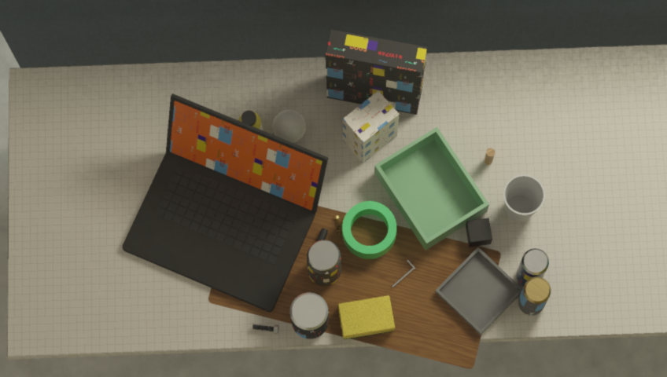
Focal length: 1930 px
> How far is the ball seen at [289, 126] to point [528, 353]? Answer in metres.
approx. 1.11 m
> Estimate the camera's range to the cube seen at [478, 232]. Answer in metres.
approx. 3.85 m
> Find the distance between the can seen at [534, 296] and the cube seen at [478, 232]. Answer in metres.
approx. 0.20 m
